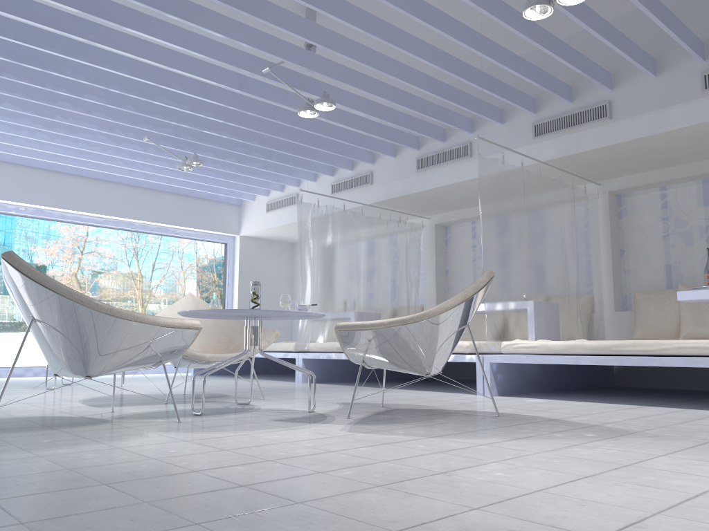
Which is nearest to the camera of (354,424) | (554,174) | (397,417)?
(354,424)

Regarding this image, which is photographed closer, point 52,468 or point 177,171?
point 52,468

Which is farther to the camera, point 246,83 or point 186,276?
point 186,276

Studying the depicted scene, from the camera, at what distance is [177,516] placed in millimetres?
1249

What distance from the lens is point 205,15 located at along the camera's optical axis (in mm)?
4102

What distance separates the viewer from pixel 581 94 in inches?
206

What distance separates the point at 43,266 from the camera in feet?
29.1

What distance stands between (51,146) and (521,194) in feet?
16.4

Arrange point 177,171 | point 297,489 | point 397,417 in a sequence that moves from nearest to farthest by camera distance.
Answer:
point 297,489 → point 397,417 → point 177,171

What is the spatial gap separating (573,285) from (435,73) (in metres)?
2.48

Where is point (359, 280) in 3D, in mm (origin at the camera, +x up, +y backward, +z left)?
(-163, -6732, -57)

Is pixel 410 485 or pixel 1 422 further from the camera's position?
pixel 1 422

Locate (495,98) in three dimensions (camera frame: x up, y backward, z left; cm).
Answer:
(161, -591, -136)

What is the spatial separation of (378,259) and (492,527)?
5866 mm

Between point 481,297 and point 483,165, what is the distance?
1.86 metres

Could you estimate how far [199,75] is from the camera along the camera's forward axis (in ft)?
15.9

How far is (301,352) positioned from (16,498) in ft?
15.5

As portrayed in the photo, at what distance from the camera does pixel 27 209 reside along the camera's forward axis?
7.28m

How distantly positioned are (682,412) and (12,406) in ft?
12.5

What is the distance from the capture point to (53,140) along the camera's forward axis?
21.0 ft

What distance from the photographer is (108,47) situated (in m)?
4.35

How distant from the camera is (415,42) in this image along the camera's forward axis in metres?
4.47

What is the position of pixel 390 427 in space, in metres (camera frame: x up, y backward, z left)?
(-0.71, -2.67, -0.16)
